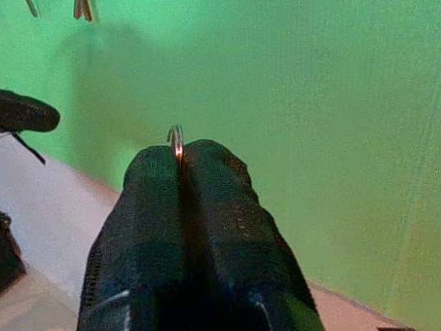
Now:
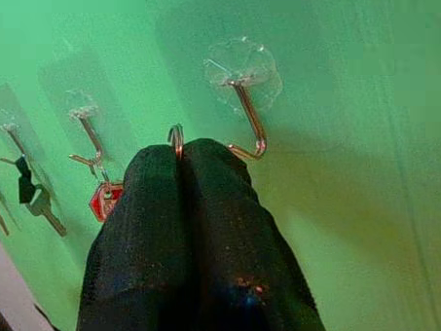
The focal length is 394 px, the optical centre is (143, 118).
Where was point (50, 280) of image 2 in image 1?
[15, 70]
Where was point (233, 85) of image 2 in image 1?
out of view
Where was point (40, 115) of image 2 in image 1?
out of view
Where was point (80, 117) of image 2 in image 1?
out of view
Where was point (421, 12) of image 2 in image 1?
out of view
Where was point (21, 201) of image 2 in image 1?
out of view
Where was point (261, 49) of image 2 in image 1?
out of view
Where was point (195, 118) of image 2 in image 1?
out of view
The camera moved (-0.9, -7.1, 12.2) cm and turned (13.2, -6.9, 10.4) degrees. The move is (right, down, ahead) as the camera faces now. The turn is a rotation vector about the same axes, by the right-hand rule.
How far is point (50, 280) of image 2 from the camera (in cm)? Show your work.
Same point in image 1: (15, 70)
Lens distortion: small
Corrected for the turn = (15, 70) rotated by (-13.2, 6.9, -10.4) degrees = (67, 180)
Disparity in y = 180 − 280 = -100 px
Pixels from centre = 180 − 118 = 62 px
Depth = (focal length × move down − pixels from centre × move ahead) ÷ disparity = (394 × (-7.1) − 62 × 12.2) ÷ (-100) = (-2797.4 − 756.4) ÷ (-100) = -3553.8 ÷ (-100) = 35.5 cm
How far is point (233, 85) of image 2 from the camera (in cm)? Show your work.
Same point in image 1: out of view, so can't triangulate
Depth by eye ≈ 12.0 cm
